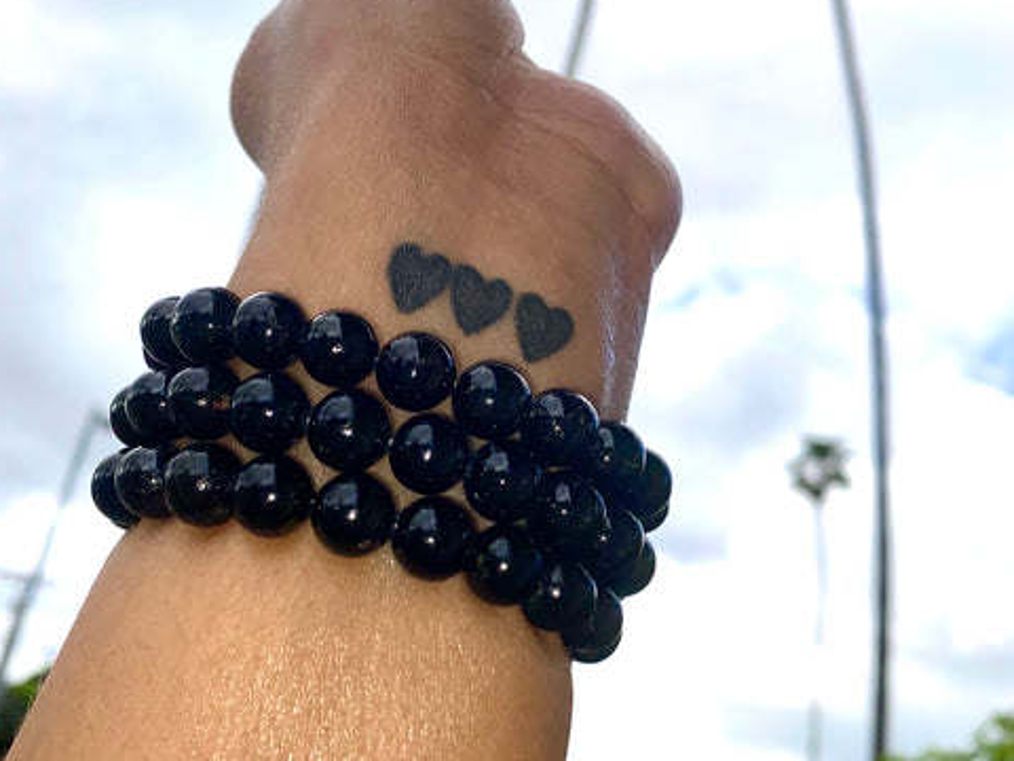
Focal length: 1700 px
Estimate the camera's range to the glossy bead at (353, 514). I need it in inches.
The distance between the lens and the glossy bead at (353, 514) is 8.2 in.
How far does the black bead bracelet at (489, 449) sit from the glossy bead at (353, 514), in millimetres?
The actual distance between the glossy bead at (353, 514) and the black bead bracelet at (489, 449) is close to 24 mm.
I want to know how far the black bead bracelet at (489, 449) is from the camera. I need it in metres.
The distance from the camera to the black bead bracelet at (489, 449) is 0.224 m.
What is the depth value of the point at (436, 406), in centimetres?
In this image, the depth of the point at (436, 406) is roughly 22.2 cm.
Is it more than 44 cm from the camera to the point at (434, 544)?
No.
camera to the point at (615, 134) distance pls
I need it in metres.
The depth of the point at (615, 134) is 0.246 m.
